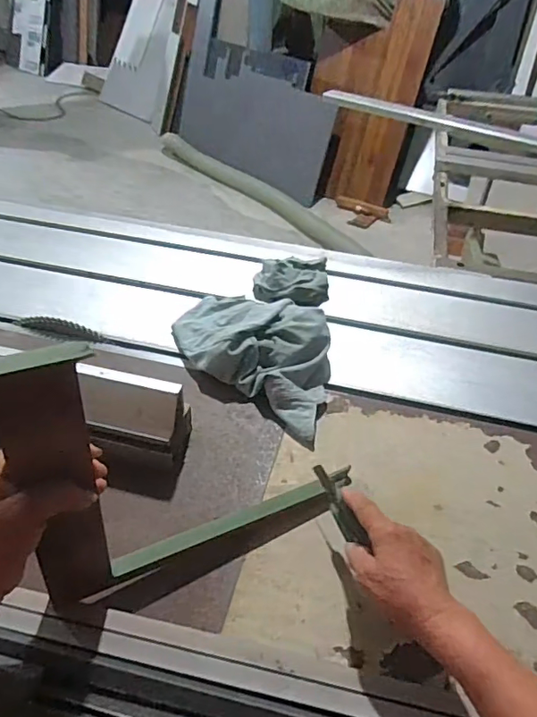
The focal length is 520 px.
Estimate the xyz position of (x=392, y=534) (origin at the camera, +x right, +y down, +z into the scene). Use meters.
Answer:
(0.106, 0.149, 0.437)

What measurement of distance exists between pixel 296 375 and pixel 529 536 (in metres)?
0.334

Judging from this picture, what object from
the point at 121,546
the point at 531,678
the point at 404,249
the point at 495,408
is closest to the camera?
the point at 531,678

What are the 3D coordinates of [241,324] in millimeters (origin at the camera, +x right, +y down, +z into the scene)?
(-38, -48, 738)

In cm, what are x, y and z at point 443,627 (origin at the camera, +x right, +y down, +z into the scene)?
(13.1, 20.0, 38.2)

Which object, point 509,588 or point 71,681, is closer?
point 71,681

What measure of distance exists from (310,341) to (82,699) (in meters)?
0.466

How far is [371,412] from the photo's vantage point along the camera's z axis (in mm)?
693

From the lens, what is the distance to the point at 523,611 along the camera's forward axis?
0.496 metres

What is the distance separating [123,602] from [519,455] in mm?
493

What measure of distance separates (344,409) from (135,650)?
37.8 cm

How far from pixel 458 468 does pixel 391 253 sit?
5.976 ft

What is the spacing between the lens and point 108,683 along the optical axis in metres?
0.418

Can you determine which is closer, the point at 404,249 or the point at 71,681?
the point at 71,681

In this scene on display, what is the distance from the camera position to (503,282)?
0.973 metres

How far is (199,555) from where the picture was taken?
53.0 cm

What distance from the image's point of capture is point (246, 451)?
0.628m

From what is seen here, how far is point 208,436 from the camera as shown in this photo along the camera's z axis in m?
0.642

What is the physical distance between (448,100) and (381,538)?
2087 mm

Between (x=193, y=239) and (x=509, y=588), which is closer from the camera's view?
(x=509, y=588)

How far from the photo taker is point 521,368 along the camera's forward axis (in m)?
0.744

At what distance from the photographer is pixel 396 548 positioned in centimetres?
42.5

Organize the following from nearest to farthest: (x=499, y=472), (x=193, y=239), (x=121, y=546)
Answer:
(x=121, y=546), (x=499, y=472), (x=193, y=239)
